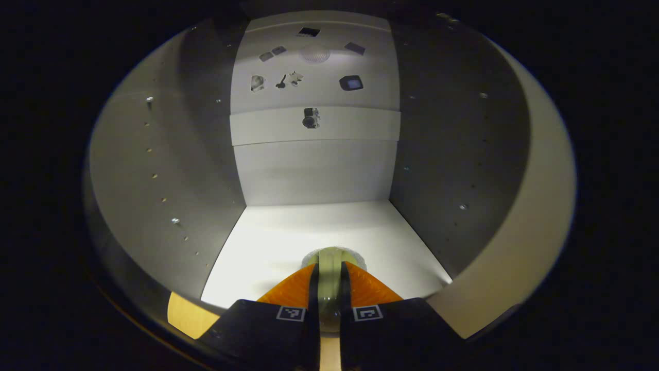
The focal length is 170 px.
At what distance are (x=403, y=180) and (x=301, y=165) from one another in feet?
0.72

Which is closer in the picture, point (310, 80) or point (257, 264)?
point (257, 264)

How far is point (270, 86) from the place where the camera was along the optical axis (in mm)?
263

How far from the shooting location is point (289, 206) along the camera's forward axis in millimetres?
379

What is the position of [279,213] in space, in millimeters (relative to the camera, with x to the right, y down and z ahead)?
(-109, 63, 353)

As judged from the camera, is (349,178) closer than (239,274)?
No

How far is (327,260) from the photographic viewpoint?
0.14 m

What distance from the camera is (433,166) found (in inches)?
8.75

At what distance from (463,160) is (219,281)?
1.257 feet

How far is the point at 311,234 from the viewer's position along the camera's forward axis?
286mm

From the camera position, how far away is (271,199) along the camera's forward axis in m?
0.38

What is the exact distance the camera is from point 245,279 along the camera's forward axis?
0.18 meters

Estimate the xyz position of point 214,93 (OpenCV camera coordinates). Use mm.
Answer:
(-205, -193, 195)

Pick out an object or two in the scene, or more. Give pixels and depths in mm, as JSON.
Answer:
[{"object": "cabinet", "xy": [314, 170], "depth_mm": 352}]

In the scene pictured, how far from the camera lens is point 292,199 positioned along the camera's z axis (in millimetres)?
381

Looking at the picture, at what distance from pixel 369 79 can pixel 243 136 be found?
303 mm

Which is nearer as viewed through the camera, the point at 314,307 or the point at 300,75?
the point at 314,307

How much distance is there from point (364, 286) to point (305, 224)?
0.758ft
